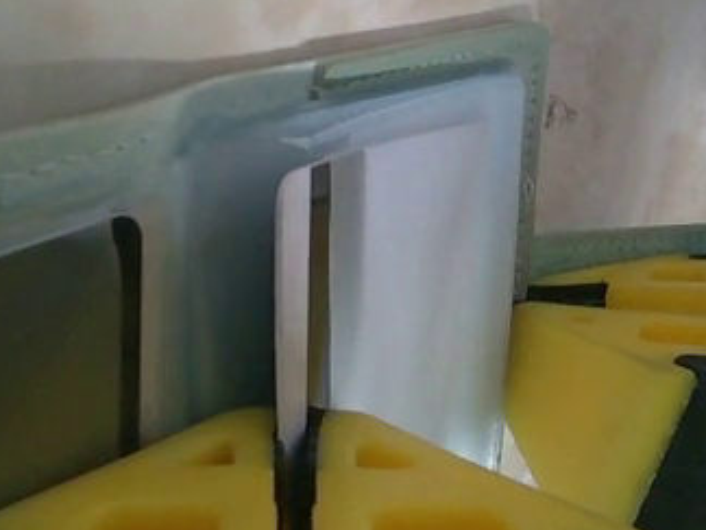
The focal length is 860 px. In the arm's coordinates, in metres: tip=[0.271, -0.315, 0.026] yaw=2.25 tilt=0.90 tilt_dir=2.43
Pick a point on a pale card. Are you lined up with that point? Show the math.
Pale card: pixel (382, 291)
Spot straight below the gripper: (229, 419)
Offset right in the picture ≈ 0.029 m
Offset up in the picture ≈ 0.006 m
Picture right, in the arm's axes = (cos(yaw), sin(yaw)) = (cos(2.25), sin(2.25)) = (-0.628, 0.778)
Picture up, in the arm's axes = (-sin(yaw), cos(yaw)) = (-0.778, -0.628)
Move = offset right × picture right + offset up × picture up = 0.029 × (-0.628, 0.778) + 0.006 × (-0.778, -0.628) = (-0.023, 0.019) m
New position = tip + move = (0.271, -0.315) + (-0.023, 0.019) = (0.248, -0.296) m
Distance to move = √((-0.023)² + 0.019²) = 0.030 m
Lined up (within 0.02 m)? 0.030 ≥ 0.02, so no
